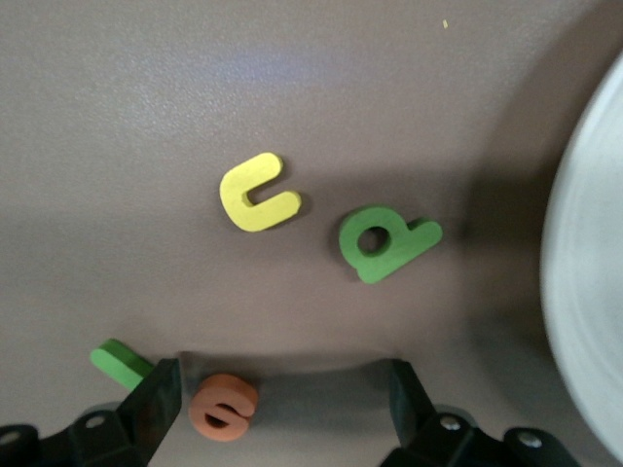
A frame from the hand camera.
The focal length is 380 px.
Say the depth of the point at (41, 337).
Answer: 151 millimeters.
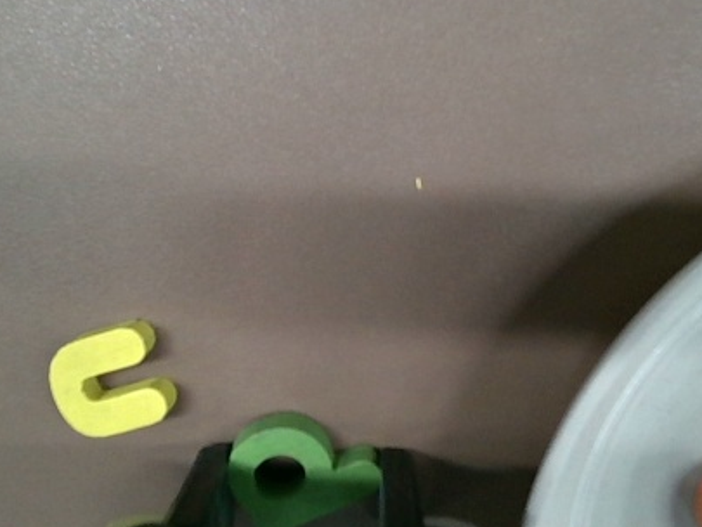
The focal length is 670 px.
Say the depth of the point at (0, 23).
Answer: 140 millimeters.
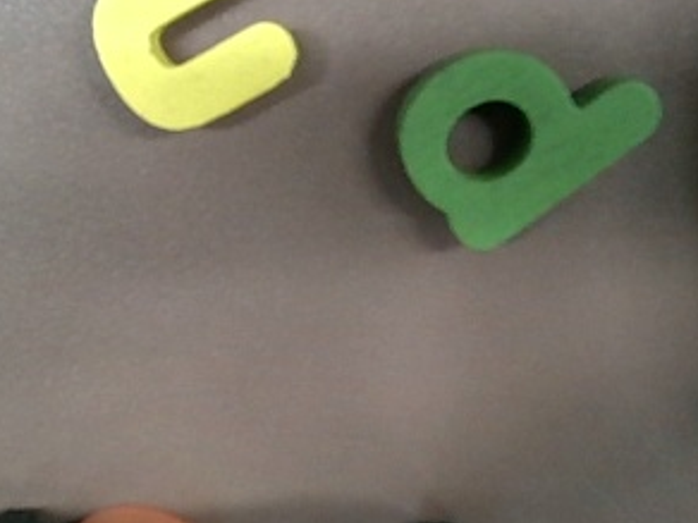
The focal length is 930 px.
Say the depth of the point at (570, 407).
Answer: 141 millimeters.
